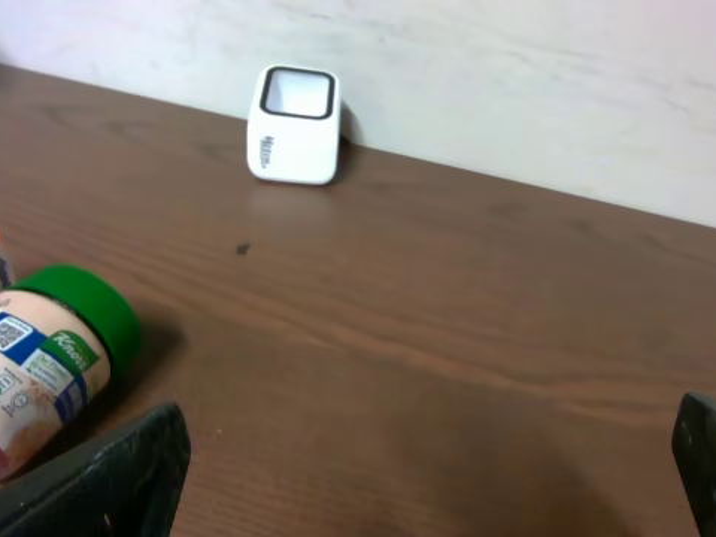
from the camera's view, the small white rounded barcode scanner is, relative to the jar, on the right.
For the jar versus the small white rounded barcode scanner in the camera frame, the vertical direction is down.
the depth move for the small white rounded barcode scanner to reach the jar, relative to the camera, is closer
